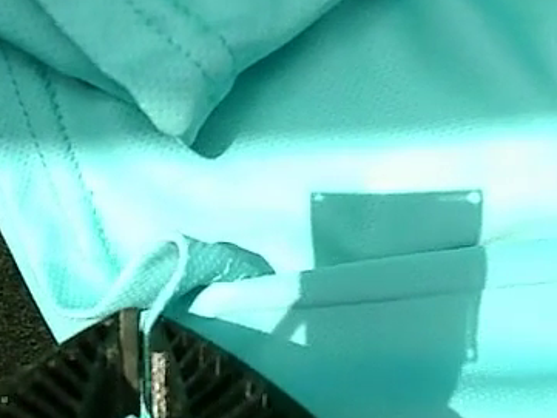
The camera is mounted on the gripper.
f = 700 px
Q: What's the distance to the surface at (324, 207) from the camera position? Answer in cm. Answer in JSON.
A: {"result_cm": 14.8}
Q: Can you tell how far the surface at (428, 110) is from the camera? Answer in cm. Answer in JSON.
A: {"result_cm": 14.5}
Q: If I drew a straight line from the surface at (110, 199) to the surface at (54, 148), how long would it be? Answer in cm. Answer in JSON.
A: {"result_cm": 1.5}
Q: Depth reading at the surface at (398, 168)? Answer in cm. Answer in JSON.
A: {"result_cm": 14.8}
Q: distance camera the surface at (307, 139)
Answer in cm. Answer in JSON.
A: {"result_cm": 14.5}
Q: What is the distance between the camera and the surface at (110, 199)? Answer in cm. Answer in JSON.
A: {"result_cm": 14.2}
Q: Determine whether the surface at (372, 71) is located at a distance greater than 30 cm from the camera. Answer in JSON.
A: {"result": false}
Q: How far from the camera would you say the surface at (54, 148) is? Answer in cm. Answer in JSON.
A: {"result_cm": 13.8}
